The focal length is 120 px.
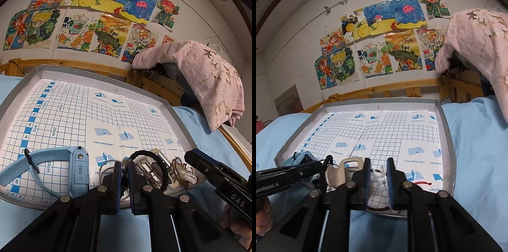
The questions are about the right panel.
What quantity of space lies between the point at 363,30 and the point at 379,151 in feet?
3.573

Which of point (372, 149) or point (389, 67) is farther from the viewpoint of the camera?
point (389, 67)

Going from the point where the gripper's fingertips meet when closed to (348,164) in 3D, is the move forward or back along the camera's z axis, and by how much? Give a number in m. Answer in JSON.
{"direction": "forward", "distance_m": 0.057}

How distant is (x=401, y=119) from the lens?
263 mm

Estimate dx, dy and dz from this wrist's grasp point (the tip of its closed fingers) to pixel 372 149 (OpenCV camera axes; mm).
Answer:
(-13, 0, 77)

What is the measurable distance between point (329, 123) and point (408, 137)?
21.5 cm

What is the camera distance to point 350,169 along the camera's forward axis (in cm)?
16.4

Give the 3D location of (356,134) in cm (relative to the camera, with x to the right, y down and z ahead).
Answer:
(-5.5, 1.8, 25.0)

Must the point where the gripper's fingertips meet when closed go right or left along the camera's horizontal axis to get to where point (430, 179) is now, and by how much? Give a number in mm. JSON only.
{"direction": "right", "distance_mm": 71}

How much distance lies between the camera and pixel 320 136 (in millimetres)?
266

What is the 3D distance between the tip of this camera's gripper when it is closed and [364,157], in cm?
7.2

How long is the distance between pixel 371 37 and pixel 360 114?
0.894 m

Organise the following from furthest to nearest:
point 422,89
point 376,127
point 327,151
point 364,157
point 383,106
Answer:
point 422,89 → point 383,106 → point 376,127 → point 327,151 → point 364,157

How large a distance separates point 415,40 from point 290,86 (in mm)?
1689

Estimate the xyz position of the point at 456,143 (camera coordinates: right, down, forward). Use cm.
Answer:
(11.5, 2.5, 15.7)

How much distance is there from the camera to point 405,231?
8.5cm

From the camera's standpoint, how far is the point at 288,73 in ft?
3.913

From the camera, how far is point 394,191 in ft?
0.233

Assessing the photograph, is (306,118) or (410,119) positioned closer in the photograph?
(410,119)

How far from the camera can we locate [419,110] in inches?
10.97

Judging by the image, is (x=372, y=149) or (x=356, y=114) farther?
(x=356, y=114)

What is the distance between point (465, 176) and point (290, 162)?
31.6cm

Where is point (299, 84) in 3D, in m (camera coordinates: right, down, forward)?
(-1.085, -0.563, 1.229)

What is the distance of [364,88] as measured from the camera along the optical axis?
1023mm

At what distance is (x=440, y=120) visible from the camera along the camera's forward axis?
217 millimetres

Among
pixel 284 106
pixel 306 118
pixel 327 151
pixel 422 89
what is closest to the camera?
pixel 327 151

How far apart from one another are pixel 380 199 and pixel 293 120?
405 millimetres
